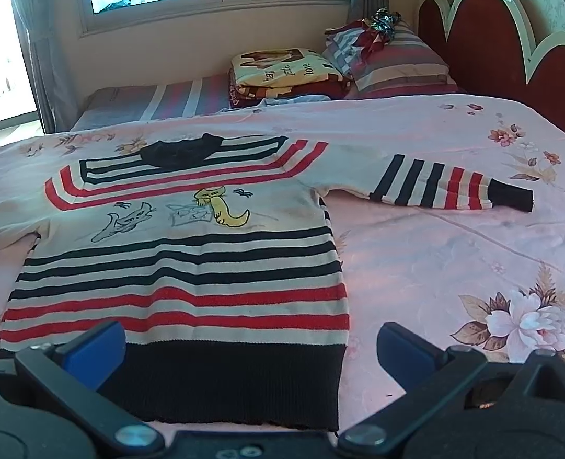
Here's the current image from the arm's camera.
What distance separates the surface at (480, 77) from the camera? No need to be exact. Use a full sentence. Answer: Relative to the camera, the surface at (480, 77) sits at a depth of 1.6 m.
distance from camera to the surface at (233, 44)? No need to be exact. Use a full sentence. Answer: The camera sees the surface at (233, 44) at a depth of 2.1 m.
How much distance lies between the surface at (557, 175) and the surface at (111, 67), point to point? No need to be exact. Use a full sentence. Answer: A straight line from the surface at (557, 175) to the surface at (111, 67) would be 2.2 m long.
Quick check: how far is the surface at (233, 44) from the surface at (168, 0)? No need to be exact. Use a full sentence. Answer: In the real scene, the surface at (233, 44) and the surface at (168, 0) are separated by 0.5 m, point to point.
Which one is closer to the lens, the surface at (557, 175) or the surface at (111, 67), in this image? Use a full sentence. Answer: Depth-wise, of the surface at (557, 175) and the surface at (111, 67), the nearer is the surface at (557, 175).
Which is the closer of the two, the surface at (161, 38) or the surface at (558, 171)? Use a full sentence. Answer: Out of the surface at (161, 38) and the surface at (558, 171), closest to the camera is the surface at (558, 171).
The surface at (168, 0) — depth? No need to be exact. Use a full sentence. Answer: From the look of it, the surface at (168, 0) is 1.9 m from the camera.
Kindly provide the distance between the surface at (558, 171) and the surface at (480, 77). No need to be exact. Reply in plain English. Answer: Straight-line distance, the surface at (558, 171) to the surface at (480, 77): 1.2 m.
